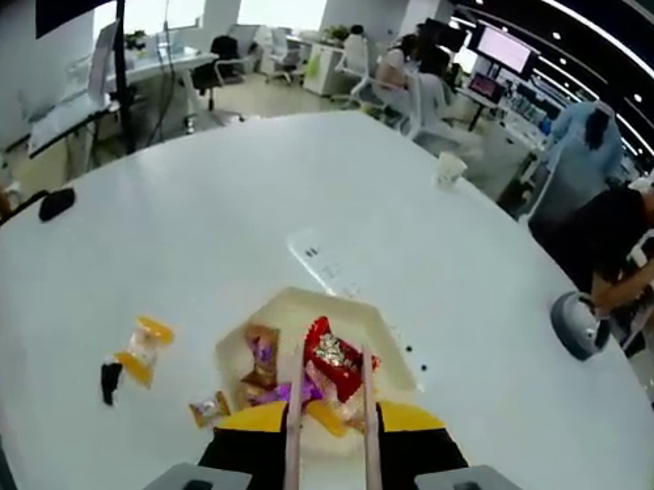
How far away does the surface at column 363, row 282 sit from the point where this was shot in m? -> 0.397
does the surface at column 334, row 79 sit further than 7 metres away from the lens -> no
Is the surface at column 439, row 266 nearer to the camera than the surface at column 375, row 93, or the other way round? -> surface at column 439, row 266
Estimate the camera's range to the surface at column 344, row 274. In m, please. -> 0.400
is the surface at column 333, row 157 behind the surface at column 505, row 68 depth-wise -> no
